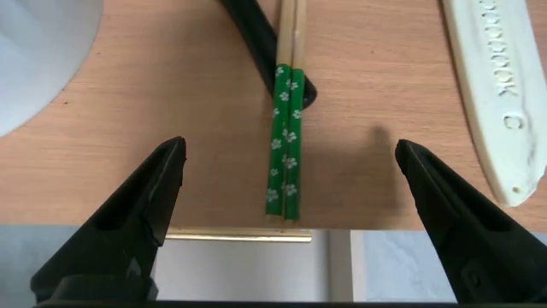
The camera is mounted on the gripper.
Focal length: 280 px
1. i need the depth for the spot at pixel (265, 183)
145mm
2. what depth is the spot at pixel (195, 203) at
140mm
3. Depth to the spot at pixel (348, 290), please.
402mm
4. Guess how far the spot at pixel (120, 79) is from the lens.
159mm
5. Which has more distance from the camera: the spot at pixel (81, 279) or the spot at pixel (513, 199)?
the spot at pixel (513, 199)
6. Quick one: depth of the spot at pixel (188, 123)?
153mm
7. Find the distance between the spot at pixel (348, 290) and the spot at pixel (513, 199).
313mm
